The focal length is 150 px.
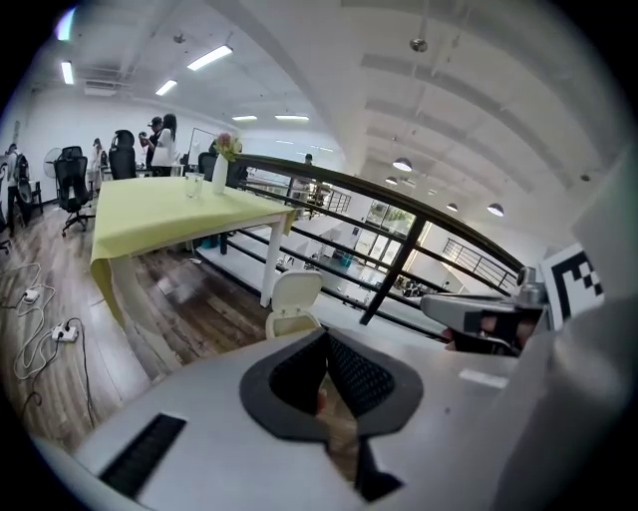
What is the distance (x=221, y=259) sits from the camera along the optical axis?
1259 mm

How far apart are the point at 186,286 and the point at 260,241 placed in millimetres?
710

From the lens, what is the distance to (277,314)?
58.5 cm

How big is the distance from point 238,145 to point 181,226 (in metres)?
0.532

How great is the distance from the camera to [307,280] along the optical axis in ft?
1.788

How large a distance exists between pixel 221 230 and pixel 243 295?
2.614ft

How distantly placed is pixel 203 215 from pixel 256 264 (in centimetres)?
103.9

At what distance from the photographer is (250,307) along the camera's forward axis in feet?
3.331

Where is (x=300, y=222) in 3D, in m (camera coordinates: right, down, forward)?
(-0.431, -0.722, 3.285)

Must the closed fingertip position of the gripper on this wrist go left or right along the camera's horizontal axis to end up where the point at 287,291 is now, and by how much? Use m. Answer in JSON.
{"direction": "left", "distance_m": 0.128}

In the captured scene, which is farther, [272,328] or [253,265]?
[253,265]

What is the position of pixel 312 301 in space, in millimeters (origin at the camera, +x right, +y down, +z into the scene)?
(-32, 202, 624)

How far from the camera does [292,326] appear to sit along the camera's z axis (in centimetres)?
66.1

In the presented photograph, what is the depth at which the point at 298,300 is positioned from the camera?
0.602 m

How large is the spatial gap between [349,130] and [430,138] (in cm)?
234.7

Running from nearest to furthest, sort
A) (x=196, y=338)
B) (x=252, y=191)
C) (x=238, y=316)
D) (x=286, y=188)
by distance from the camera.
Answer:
(x=196, y=338)
(x=238, y=316)
(x=252, y=191)
(x=286, y=188)

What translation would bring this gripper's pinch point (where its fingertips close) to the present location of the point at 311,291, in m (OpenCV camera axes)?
(-0.041, 0.095, 0.475)

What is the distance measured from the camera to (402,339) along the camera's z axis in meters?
0.994

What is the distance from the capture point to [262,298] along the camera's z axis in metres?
1.040

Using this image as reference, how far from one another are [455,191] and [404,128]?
3.406 meters

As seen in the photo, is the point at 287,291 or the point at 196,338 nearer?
the point at 287,291

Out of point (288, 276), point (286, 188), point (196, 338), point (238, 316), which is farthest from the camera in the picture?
point (286, 188)

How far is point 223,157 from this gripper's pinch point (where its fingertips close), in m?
0.867

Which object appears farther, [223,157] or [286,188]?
[286,188]

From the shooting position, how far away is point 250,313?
0.970 m

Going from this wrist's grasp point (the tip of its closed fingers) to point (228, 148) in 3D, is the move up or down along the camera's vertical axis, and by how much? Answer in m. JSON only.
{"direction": "up", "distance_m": 0.552}

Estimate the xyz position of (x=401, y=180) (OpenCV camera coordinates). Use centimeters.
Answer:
(325.4, -298.4, 525.7)
